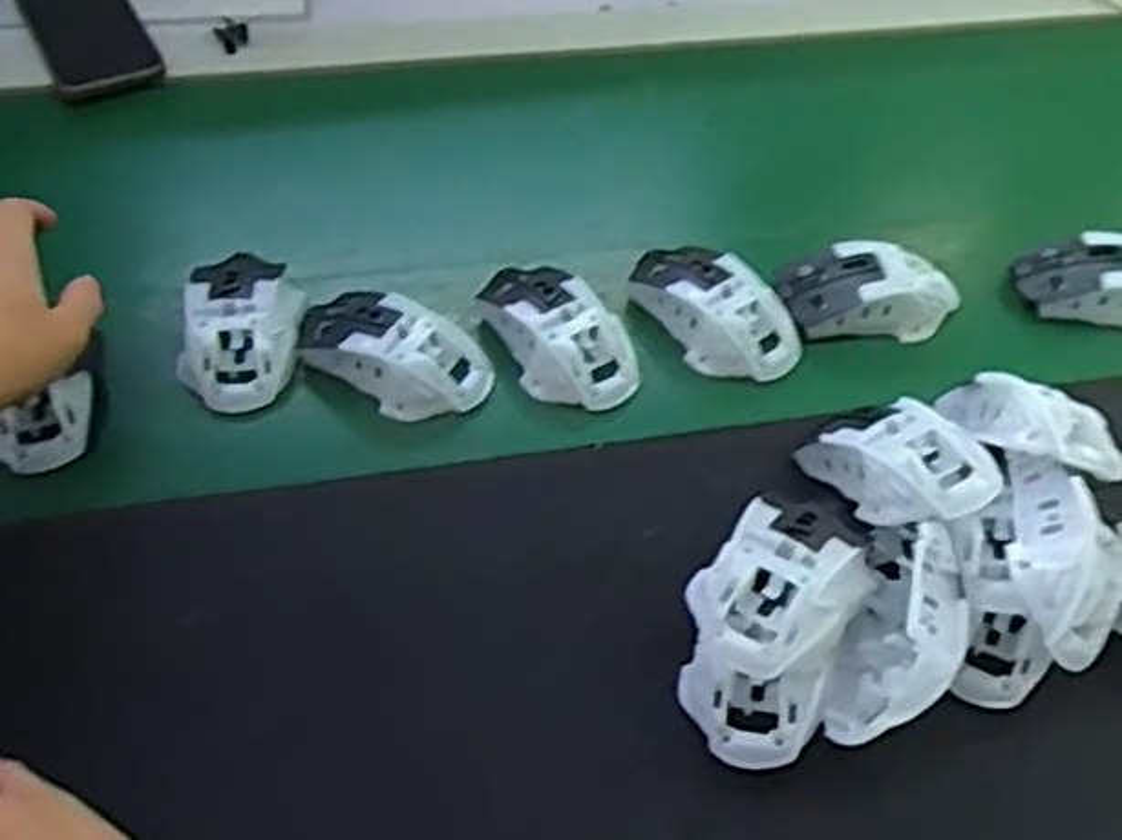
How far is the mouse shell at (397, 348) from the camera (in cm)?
64.5
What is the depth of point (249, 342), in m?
0.629
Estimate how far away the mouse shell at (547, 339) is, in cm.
66.2
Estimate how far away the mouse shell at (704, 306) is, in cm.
67.6
